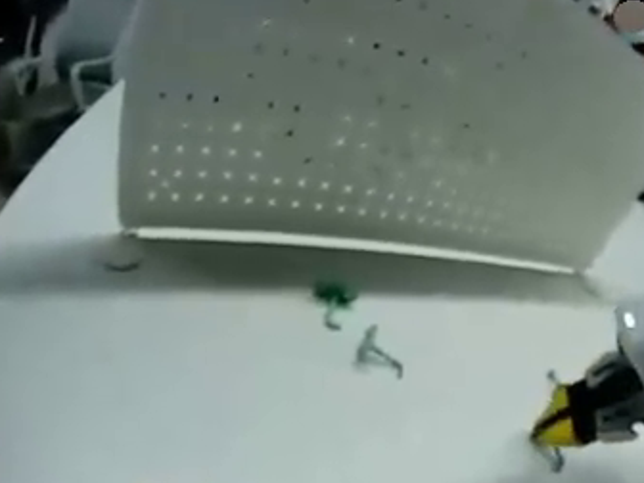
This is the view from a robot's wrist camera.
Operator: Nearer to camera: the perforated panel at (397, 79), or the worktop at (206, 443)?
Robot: The worktop
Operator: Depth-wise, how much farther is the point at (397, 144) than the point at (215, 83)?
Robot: Approx. 7.3 cm
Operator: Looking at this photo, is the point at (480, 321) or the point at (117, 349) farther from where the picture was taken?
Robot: The point at (480, 321)
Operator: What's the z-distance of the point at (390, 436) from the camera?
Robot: Approx. 28.0 cm
